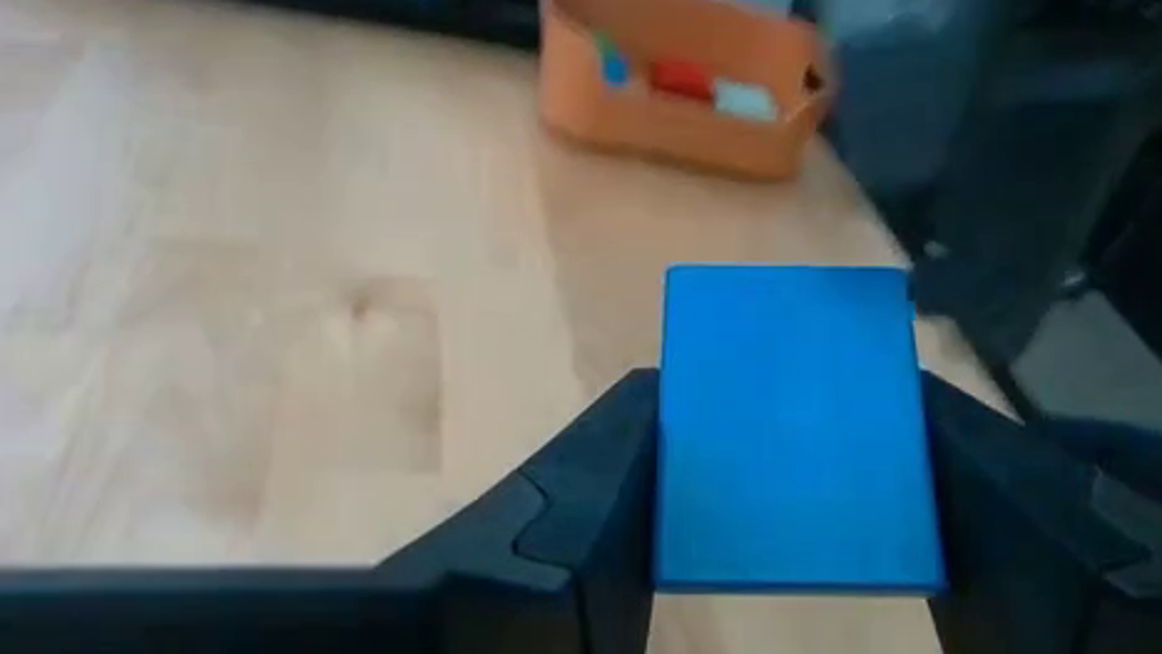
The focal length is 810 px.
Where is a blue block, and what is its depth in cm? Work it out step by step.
Pixel: (792, 436)
Edge pixels: (799, 589), (802, 266)
Span in the image = sqrt((802 - 799)**2 + (589 - 266)**2) = 323 px
Real span ~ 3.8 cm
Depth = focal length * real span / span in the image = 810 * 3.8 / 323 = 9.5 cm
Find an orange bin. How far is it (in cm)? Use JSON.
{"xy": [660, 21], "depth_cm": 46.5}
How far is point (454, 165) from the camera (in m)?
0.361
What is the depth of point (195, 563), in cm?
19.6
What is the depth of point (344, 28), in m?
0.427
